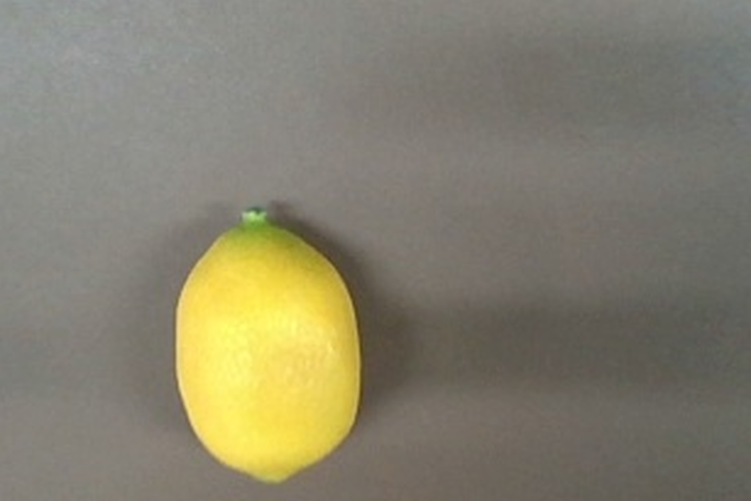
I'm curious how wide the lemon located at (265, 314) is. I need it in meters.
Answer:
I'd say 0.06 meters.
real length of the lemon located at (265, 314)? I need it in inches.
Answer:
It comes to about 3 inches.
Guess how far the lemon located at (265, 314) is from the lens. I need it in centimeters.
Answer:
It's roughly 30 centimeters from the lens.
